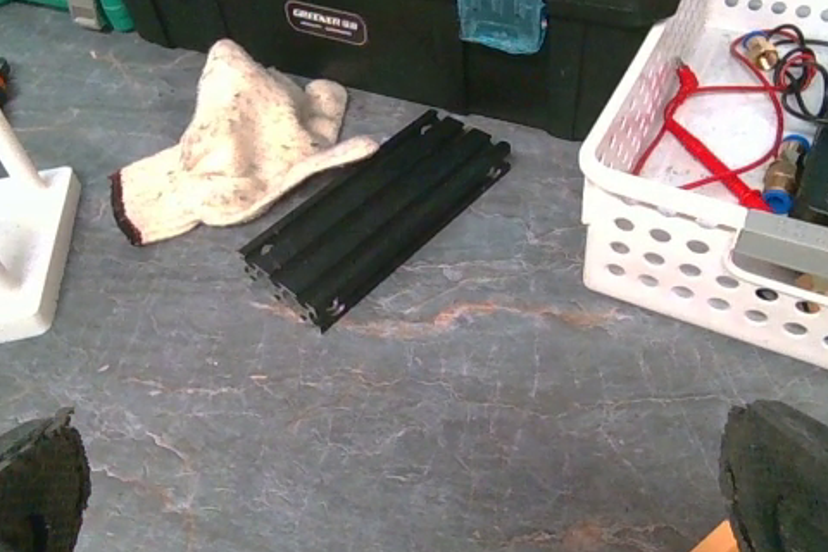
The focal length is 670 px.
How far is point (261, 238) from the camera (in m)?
0.336
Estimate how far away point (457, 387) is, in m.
0.290
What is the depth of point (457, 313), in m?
0.317
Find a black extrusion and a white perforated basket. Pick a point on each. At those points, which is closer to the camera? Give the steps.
Black extrusion: pixel (361, 226), depth: about 33.5 cm
White perforated basket: pixel (661, 238), depth: about 26.7 cm
Compare the depths: 26.7 < 33.5
Answer: white perforated basket
